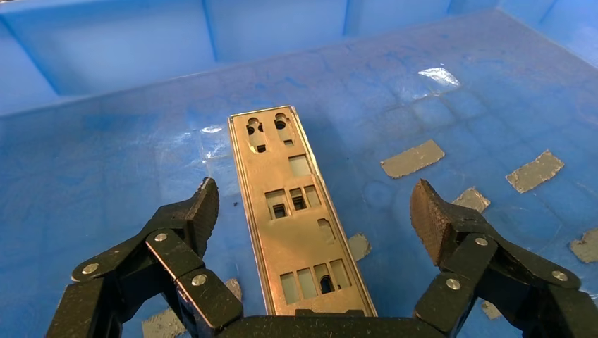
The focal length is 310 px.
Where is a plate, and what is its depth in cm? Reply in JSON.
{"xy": [292, 212], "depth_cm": 16.0}
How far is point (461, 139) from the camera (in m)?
0.221
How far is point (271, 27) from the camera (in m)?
0.256
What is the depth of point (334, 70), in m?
0.266
